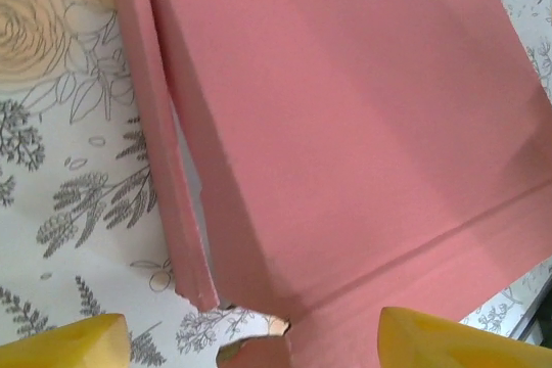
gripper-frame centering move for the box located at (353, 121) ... right: 3.5cm, up: 3.2cm
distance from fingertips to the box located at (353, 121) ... 7.9cm
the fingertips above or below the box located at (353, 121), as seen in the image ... below
